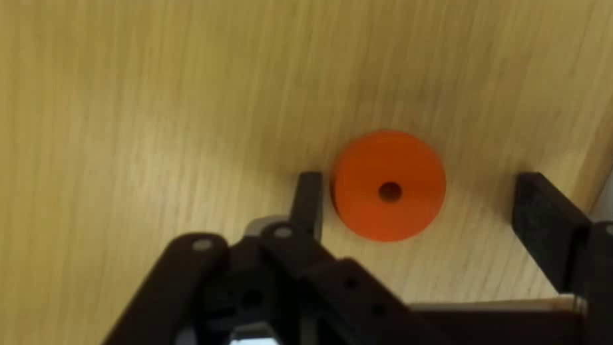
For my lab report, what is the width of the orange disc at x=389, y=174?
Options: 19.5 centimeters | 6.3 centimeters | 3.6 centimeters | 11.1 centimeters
3.6 centimeters
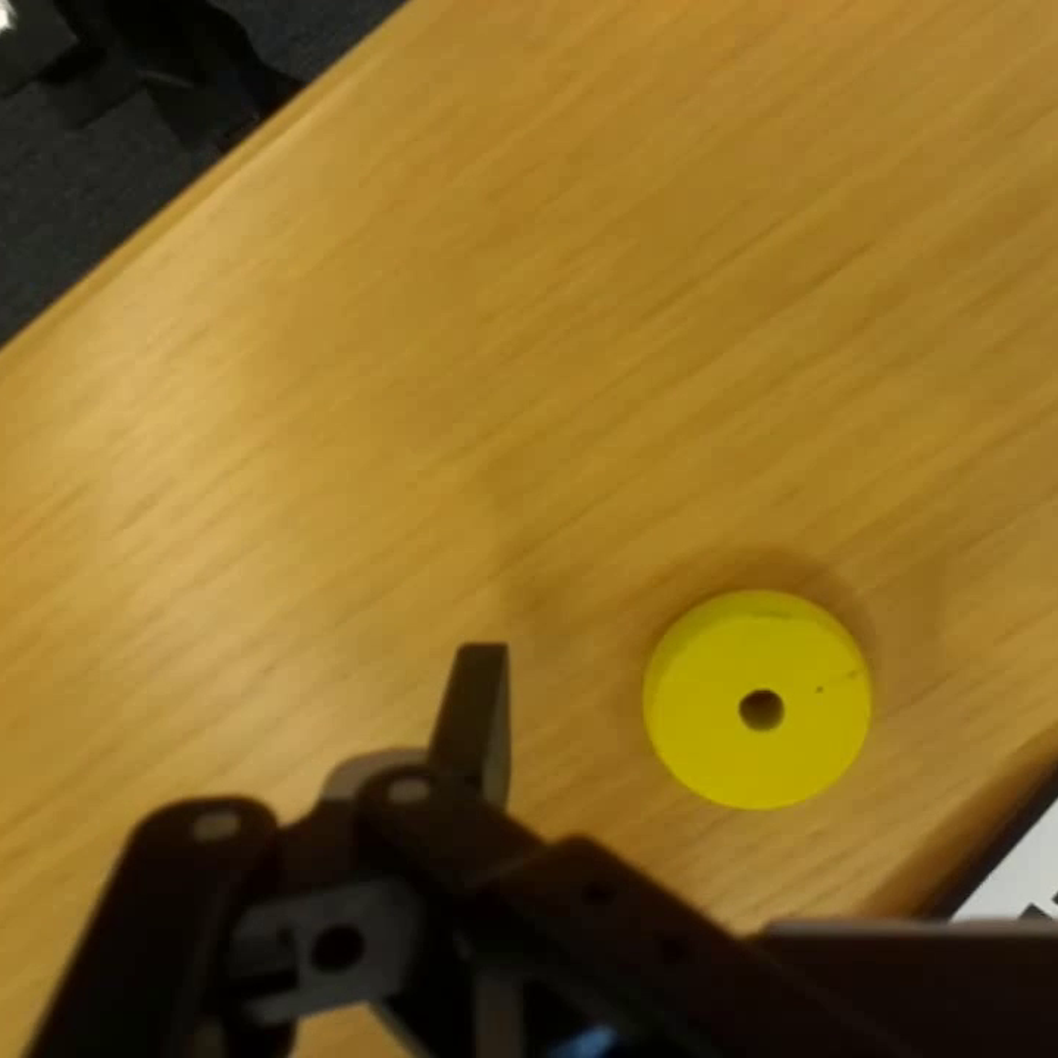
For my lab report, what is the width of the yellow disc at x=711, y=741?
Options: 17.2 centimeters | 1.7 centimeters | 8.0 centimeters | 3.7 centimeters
3.7 centimeters
